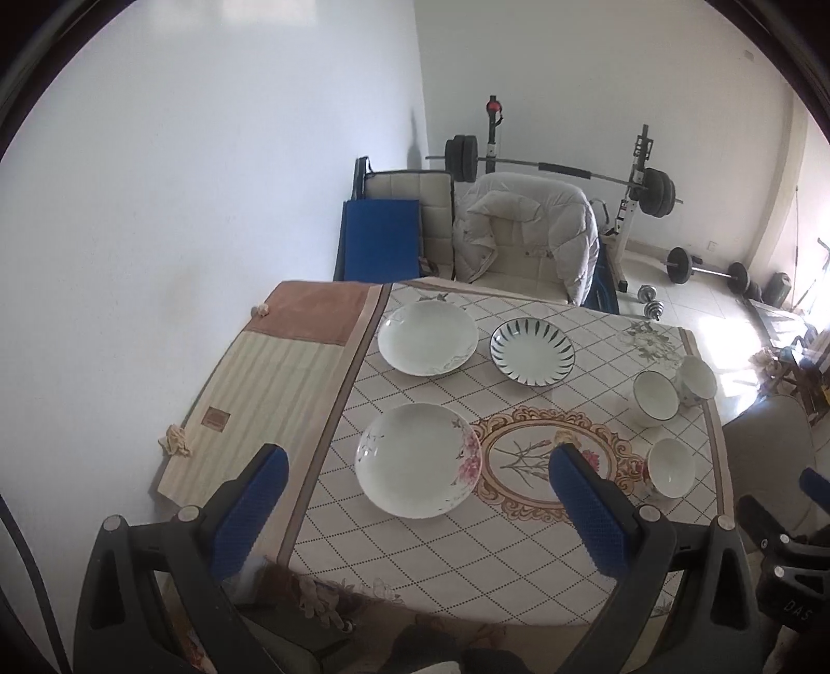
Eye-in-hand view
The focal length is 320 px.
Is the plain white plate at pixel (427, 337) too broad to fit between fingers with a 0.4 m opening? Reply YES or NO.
NO
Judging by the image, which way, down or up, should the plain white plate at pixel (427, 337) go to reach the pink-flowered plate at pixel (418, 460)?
down
